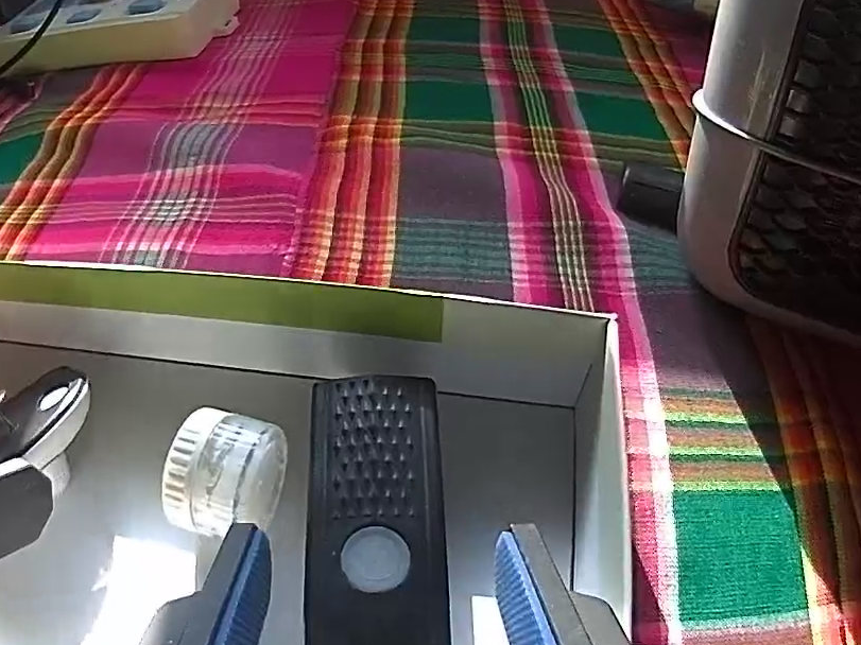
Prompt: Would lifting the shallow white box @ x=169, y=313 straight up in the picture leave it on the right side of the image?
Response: no

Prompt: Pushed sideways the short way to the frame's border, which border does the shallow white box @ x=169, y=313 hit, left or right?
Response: left

